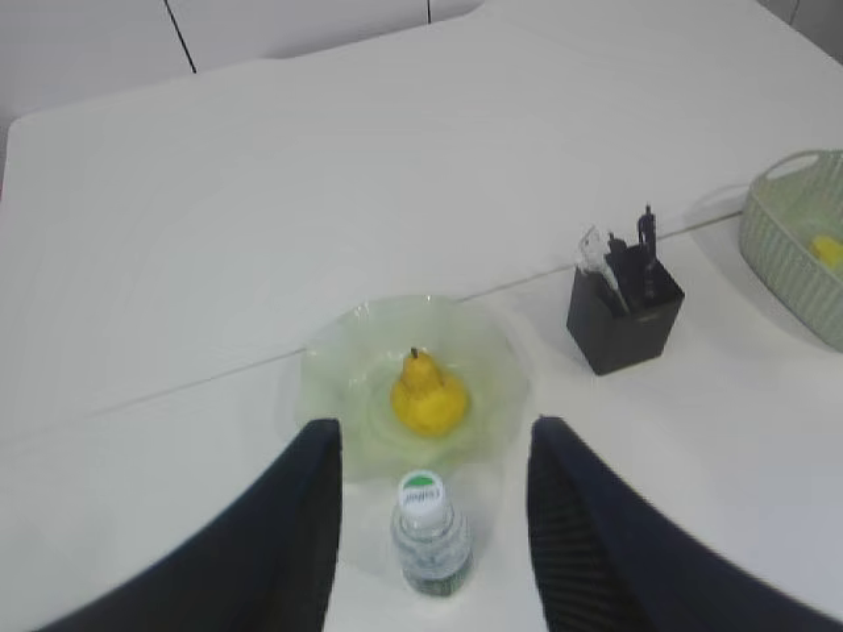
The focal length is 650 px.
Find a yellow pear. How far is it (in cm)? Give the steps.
Position in the image: (428, 398)
Edges: (401, 376), (457, 422)
Size in pixels = sqrt((457 - 401)^2 + (422 - 376)^2) = 72 px
Physical size: about 6.9 cm
Depth = focal length * physical size / size in pixels = 650 * 6.9 / 72 = 62.3 cm
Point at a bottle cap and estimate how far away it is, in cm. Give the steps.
Position in the image: (423, 500)
Edges: (398, 499), (445, 499)
Size in pixels = 445 - 398 = 47 px
Physical size: about 3.1 cm
Depth = focal length * physical size / size in pixels = 650 * 3.1 / 47 = 42.9 cm
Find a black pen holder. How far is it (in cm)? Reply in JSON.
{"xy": [615, 339], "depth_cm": 61.0}
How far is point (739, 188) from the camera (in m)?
0.813
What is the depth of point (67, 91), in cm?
105.2
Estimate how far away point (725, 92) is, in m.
0.930
